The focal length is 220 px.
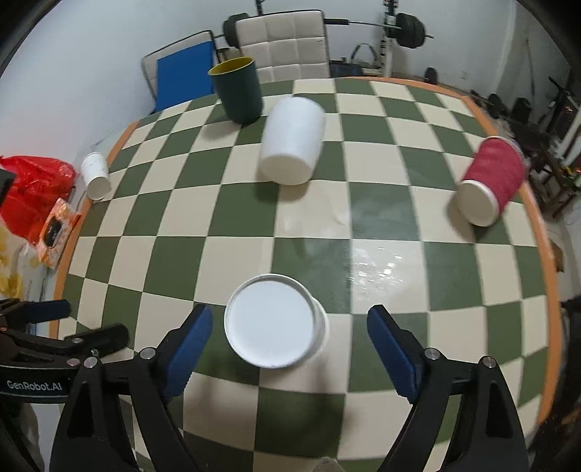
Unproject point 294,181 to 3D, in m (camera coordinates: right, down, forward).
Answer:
(0.005, -0.071, 0.242)

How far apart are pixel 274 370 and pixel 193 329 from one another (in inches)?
4.58

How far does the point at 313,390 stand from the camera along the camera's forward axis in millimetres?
161

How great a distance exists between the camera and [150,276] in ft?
0.733

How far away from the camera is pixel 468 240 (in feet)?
0.651

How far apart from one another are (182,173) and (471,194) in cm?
38.3

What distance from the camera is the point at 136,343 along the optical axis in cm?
19.0

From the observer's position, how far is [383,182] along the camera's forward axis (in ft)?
0.799

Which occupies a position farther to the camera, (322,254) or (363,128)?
(363,128)

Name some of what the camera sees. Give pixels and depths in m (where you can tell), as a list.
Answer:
- red ribbed cup (492,180)
- large white cup (292,142): 0.211 m
- small paper cup (95,175)
- orange wipes pack (56,227)
- red bag (33,189)
- dark green cup (238,91): 0.266 m

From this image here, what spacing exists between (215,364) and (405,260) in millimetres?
209

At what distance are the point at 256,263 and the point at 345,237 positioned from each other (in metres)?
0.091

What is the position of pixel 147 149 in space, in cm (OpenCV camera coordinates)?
(-28.3, -19.1, 34.6)

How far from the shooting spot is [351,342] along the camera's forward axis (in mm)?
175

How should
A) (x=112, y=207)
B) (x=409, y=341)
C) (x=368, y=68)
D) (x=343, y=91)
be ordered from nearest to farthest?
(x=409, y=341), (x=112, y=207), (x=343, y=91), (x=368, y=68)

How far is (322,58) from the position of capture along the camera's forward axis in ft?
2.196

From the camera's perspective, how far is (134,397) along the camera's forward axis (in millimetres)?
44
